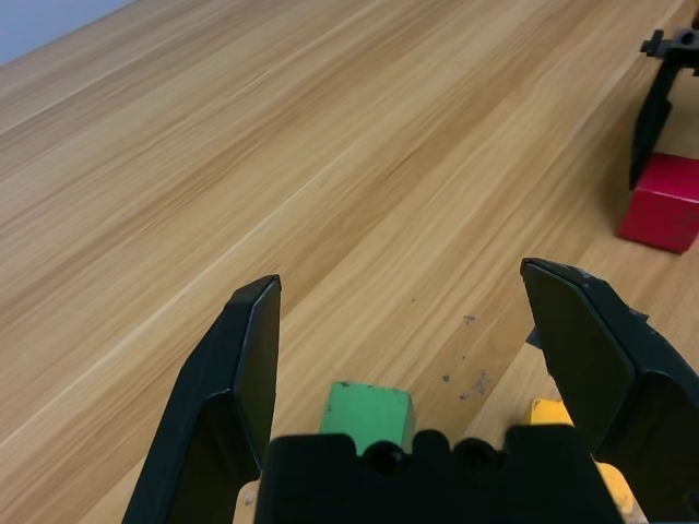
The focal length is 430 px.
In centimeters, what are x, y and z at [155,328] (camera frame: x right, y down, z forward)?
(-13.2, 4.3, 29.1)

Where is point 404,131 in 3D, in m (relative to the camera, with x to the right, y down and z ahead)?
(0.049, -0.120, 0.389)

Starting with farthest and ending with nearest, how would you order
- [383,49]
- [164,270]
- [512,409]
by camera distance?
[383,49], [164,270], [512,409]

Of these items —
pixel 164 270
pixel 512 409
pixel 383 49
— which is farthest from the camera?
pixel 383 49

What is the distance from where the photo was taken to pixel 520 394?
0.238 metres

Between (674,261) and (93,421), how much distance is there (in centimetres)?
37.3

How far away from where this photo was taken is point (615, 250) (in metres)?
0.288

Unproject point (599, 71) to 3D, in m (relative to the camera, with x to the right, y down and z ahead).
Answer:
(0.229, -0.177, 0.393)

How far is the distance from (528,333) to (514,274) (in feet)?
0.150

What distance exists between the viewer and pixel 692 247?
0.278 meters

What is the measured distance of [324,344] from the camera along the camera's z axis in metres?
0.277

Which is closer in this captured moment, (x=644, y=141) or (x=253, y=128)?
(x=644, y=141)

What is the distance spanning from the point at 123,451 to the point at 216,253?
0.147 metres

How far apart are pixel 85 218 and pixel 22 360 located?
5.10 inches

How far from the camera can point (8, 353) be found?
0.290 metres

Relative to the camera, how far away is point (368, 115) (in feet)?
1.342

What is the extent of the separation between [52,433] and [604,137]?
44.1 cm

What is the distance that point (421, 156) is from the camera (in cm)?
36.8

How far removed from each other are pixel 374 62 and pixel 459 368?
352mm

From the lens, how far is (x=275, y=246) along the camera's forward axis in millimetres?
328

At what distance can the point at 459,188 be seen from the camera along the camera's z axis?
34.2 cm

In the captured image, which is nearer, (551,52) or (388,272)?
(388,272)

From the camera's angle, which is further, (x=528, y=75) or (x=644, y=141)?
(x=528, y=75)
